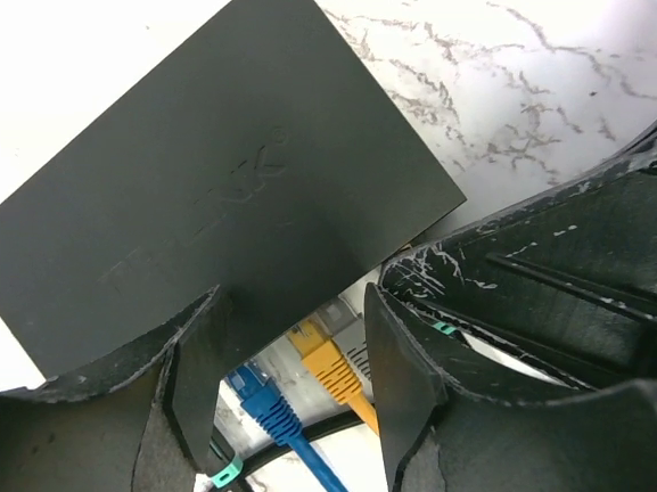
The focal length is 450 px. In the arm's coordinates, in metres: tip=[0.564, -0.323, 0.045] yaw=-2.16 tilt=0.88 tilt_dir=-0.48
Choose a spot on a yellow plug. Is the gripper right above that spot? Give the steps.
Yellow plug: at (323, 359)
Going straight down, the gripper lands at: (294, 296)
Offset right in the image: about 0.009 m
Offset up in the image: about -0.026 m
Image right, in the arm's axes = (cos(yaw), sin(yaw)) = (cos(-2.16), sin(-2.16)) = (-0.556, -0.831)
Image up, in the arm's axes = (-sin(yaw), cos(yaw)) = (0.831, -0.556)
Move = offset right * image right + offset up * image up = 0.009 * (-0.556, -0.831) + (-0.026) * (0.831, -0.556) = (-0.027, 0.007) m
Target = tip + move = (0.564, -0.323) + (-0.027, 0.007) = (0.537, -0.316) m
Distance to move = sqrt((-0.027)^2 + 0.007^2) = 0.028 m
Lined up (within 0.02 m)? 0.028 >= 0.02, so no
